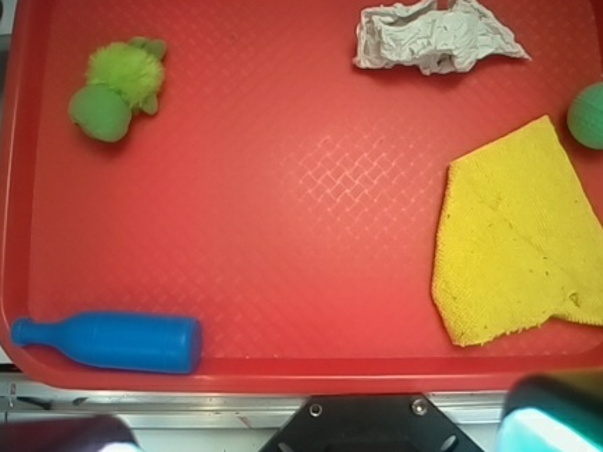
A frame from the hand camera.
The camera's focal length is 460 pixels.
**Question:** camera to the yellow terry cloth distance pls
Give it in inches. Digits only. It may not be in the frame, in which case answer 'unknown'.
**Answer:** 11.1

**Question:** depth of the shallow red plastic tray at <297, 265>
Give it in inches. Digits only. It may not be in the frame, in which case answer 'unknown'.
**Answer:** 11.5

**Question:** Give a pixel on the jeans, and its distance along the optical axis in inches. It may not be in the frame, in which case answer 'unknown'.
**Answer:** unknown

